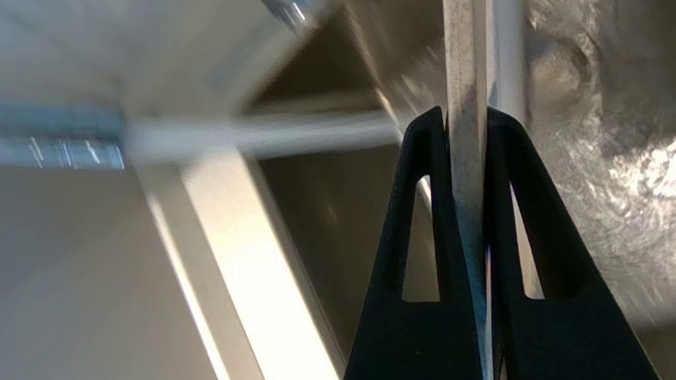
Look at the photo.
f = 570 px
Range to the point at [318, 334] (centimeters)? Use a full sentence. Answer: Looking through the camera, the point at [318, 334] is about 67.4 centimeters away.
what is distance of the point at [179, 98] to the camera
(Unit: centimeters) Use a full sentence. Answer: From where the picture was taken, the point at [179, 98] is about 74.9 centimeters away.
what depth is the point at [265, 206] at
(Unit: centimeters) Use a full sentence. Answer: In this image, the depth of the point at [265, 206] is roughly 69.3 centimeters.
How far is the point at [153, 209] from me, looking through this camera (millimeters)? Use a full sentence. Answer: In this image, the depth of the point at [153, 209] is roughly 812 millimeters.
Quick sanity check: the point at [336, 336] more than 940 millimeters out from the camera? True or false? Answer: false
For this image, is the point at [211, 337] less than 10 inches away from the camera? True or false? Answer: false
